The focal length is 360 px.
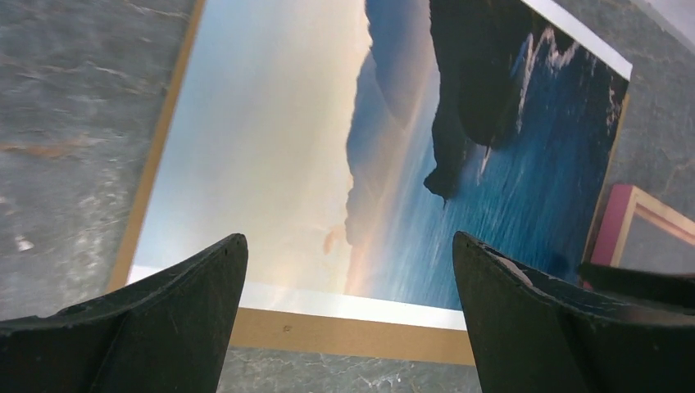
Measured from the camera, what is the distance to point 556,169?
1.104 feet

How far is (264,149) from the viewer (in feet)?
0.72

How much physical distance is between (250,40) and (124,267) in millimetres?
150

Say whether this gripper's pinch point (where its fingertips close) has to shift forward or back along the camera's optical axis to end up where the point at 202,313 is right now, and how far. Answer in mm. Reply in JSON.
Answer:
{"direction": "back", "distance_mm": 45}

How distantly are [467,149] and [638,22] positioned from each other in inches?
10.76

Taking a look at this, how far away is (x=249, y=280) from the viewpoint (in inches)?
8.90

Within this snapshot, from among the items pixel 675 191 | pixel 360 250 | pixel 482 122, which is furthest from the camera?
pixel 675 191

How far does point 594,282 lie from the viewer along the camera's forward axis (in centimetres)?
34.5

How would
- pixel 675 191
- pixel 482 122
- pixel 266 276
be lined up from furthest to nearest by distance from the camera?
pixel 675 191 > pixel 482 122 > pixel 266 276

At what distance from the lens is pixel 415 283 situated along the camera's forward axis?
28.1 cm

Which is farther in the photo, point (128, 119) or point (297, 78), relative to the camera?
point (297, 78)

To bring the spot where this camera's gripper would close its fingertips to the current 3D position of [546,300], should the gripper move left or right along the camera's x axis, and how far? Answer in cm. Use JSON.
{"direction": "right", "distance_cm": 4.5}

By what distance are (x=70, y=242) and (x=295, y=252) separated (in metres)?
0.12

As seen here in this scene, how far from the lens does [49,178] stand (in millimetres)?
180

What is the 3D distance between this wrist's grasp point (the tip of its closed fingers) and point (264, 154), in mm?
101

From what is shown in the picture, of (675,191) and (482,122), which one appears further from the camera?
(675,191)

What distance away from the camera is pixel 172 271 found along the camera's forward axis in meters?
0.10

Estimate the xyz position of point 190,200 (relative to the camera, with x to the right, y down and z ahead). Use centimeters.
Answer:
(-9.6, 0.1, 20.7)

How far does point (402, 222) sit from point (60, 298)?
21.3cm

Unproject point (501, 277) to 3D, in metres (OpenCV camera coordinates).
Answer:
(0.042, 0.022, 0.099)

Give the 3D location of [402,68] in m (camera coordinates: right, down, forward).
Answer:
(0.035, -0.093, 0.255)

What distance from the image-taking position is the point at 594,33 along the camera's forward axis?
34.3cm

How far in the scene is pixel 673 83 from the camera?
16.41 inches

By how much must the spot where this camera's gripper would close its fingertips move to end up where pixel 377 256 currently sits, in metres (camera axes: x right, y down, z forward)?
(0.020, 0.025, 0.114)

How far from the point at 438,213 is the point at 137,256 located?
20.8cm

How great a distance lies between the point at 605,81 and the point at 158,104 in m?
0.40

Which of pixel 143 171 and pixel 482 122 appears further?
pixel 482 122
